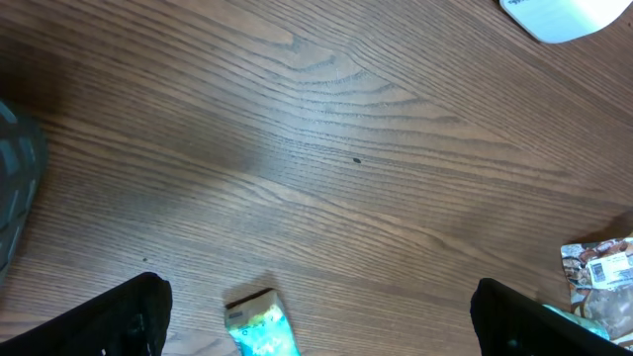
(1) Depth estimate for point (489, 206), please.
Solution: 36.3 cm
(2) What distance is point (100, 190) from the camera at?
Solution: 24.7 cm
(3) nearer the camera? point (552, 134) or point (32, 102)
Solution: Point (32, 102)
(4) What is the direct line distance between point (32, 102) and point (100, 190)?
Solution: 7.4 cm
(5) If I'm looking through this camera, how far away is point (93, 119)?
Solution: 23.5 cm
